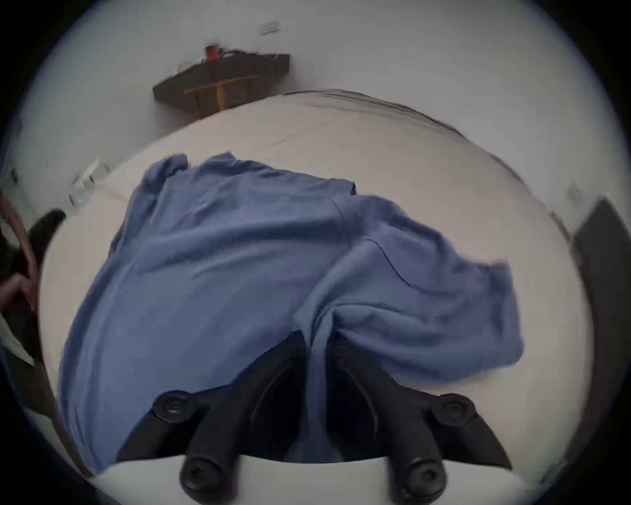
I need to know if point (426, 362) is closer than 49 mm to the camera.
nope

quick q: point (275, 109) farther from cam than point (211, 378)?
yep

Which of point (266, 137) and point (432, 372) is the camera farther from?
point (266, 137)

